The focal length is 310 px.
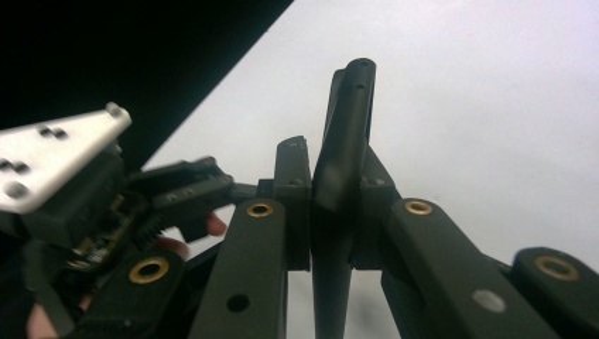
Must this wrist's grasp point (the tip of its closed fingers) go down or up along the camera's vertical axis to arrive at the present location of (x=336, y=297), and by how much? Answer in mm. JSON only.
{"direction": "down", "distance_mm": 33}

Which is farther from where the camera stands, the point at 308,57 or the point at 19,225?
the point at 308,57

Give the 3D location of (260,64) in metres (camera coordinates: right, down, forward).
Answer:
(-0.060, -0.165, 0.483)

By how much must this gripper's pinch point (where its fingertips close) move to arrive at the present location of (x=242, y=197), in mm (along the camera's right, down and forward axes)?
(-44, 11, 79)

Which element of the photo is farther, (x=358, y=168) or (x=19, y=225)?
(x=19, y=225)

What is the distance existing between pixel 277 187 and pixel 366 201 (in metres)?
0.024

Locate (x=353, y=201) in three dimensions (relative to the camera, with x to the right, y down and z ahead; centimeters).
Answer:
(1.4, 0.8, 7.9)

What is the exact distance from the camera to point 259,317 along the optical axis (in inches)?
1.86

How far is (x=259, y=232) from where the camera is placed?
6.8 cm

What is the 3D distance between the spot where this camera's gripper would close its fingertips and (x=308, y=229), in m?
0.031

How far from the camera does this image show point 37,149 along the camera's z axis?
0.140 meters

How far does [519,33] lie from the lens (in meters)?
0.281

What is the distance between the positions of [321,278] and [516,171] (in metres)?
0.203

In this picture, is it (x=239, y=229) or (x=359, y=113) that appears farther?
(x=359, y=113)

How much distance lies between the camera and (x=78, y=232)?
0.485 feet

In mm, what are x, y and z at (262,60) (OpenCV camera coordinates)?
(-59, -174, 488)

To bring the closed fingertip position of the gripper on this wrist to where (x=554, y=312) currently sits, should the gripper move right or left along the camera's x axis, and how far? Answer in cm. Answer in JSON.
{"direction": "right", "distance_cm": 3.4}

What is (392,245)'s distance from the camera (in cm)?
7.3

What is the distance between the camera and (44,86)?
0.717 m

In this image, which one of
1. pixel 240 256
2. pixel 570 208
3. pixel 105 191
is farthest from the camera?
pixel 570 208

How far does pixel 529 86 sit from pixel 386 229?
0.256 m

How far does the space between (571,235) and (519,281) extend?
7.17 inches

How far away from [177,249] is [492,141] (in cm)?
25.4

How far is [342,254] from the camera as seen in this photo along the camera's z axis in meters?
0.084

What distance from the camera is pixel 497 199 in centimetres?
22.0

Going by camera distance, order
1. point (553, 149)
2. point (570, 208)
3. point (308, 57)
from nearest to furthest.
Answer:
point (570, 208) < point (553, 149) < point (308, 57)

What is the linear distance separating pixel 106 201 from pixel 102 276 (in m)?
0.039
